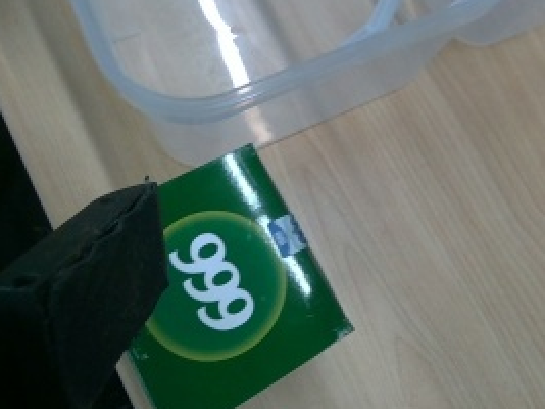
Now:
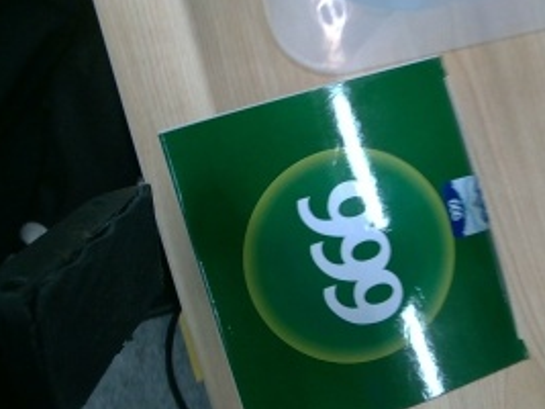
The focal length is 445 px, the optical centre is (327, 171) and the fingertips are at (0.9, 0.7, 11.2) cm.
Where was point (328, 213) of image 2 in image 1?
[191, 257]
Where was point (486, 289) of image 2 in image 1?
[313, 288]
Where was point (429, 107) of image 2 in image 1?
[250, 175]
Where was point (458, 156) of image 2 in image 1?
[277, 203]
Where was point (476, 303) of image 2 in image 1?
[308, 300]
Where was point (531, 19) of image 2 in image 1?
[353, 98]
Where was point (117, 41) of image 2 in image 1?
[40, 175]
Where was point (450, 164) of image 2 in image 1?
[272, 210]
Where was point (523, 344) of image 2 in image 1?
[348, 321]
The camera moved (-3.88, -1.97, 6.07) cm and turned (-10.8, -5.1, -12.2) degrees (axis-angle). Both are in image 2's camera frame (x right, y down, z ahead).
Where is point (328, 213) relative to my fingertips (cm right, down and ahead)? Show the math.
In image 1: (191, 257)
Lens distortion: small
Without the rotation = (191, 257) rotated by (10.8, 5.1, 12.2) degrees = (229, 146)
Parallax in x = 229 − 328 = -99 px
Pixels from centre = 229 − 327 = -98 px
Depth = (focal length × move right − pixels from centre × move ahead) ÷ parallax = (445 × (-3.88) − (-98) × 6.07) ÷ (-99) = (-1726.6 − (-594.86)) ÷ (-99) = -1131.74 ÷ (-99) = 11.4 cm
Right of the camera = (x − centre x) × depth ÷ focal length = (328 − 327) × 11.4 ÷ 445 = 0.0 cm
Down from the camera = (y − centre y) × depth ÷ focal length = (213 − 171) × 11.4 ÷ 445 = 1.1 cm
Offset = (right, down, depth) − fingertips = (0.0, 1.1, 11.4) − (0.9, 0.7, 11.2) = (-0.9, 0.4, 0.2) cm
Between the fingers? yes
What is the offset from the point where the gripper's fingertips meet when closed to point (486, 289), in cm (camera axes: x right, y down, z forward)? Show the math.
In image 1: (313, 288)
Lens distortion: small
Without the rotation = (313, 288) rotated by (10.8, 5.1, 12.2) degrees = (337, 201)
Parallax in x = 337 − 486 = -149 px
Pixels from centre = 337 − 327 = 10 px
Depth = (focal length × move right − pixels from centre × move ahead) ÷ parallax = (445 × (-3.88) − 10 × 6.07) ÷ (-149) = (-1726.6 − 60.7) ÷ (-149) = -1787.3 ÷ (-149) = 12.0 cm
Right of the camera = (x − centre x) × depth ÷ focal length = (486 − 327) × 12.0 ÷ 445 = 4.3 cm
Down from the camera = (y − centre y) × depth ÷ focal length = (289 − 171) × 12.0 ÷ 445 = 3.2 cm
Offset = (right, down, depth) − fingertips = (4.3, 3.2, 12.0) − (0.9, 0.7, 11.2) = (3.4, 2.5, 0.8) cm
Between the fingers? no
